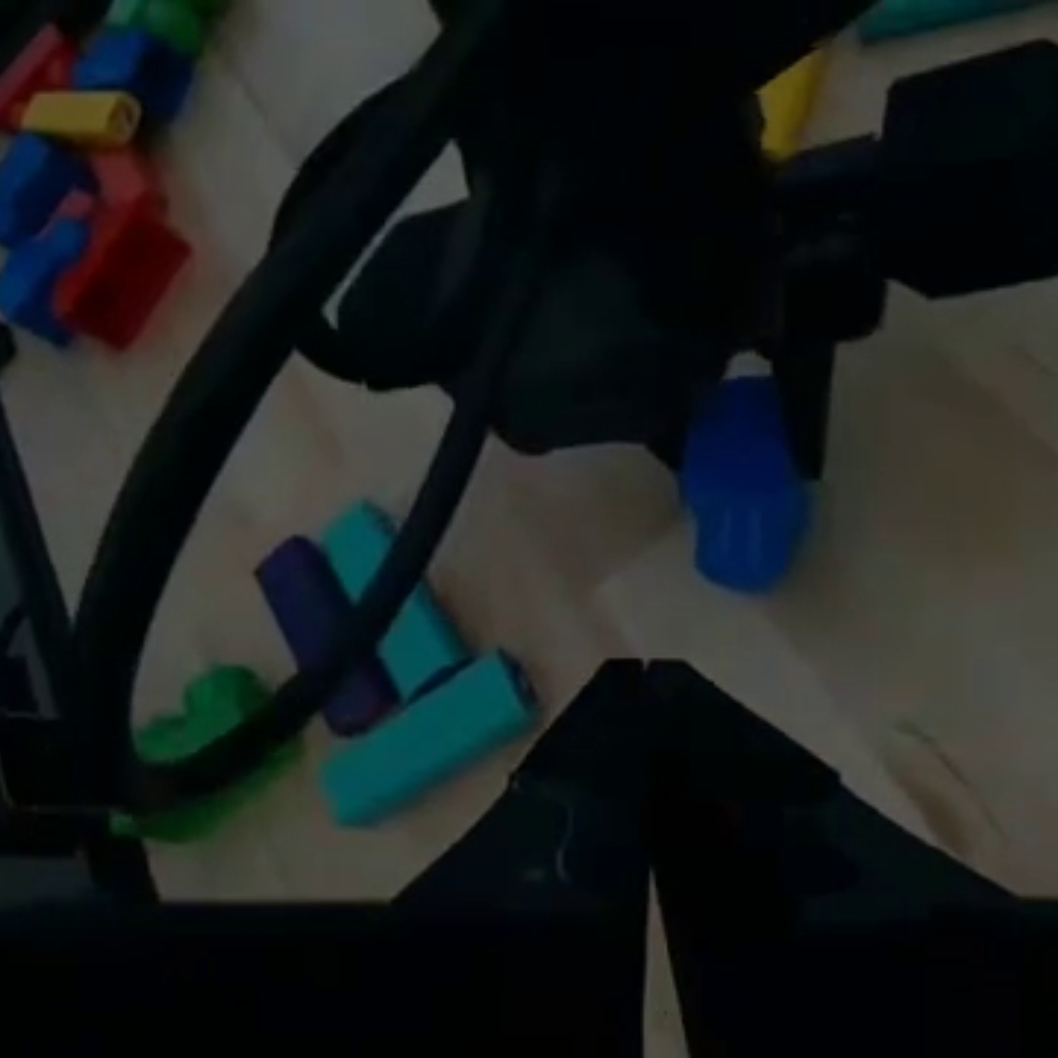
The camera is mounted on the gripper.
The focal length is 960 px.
<question>I'd like the real length of the red block at (110, 292), please.
1. 28 centimetres 2. 13 centimetres 3. 3 centimetres 4. 6 centimetres</question>
<answer>4.</answer>
<question>Depth estimate for the yellow block at (89, 119), please.
1. 47 centimetres 2. 224 centimetres 3. 103 centimetres</question>
<answer>1.</answer>
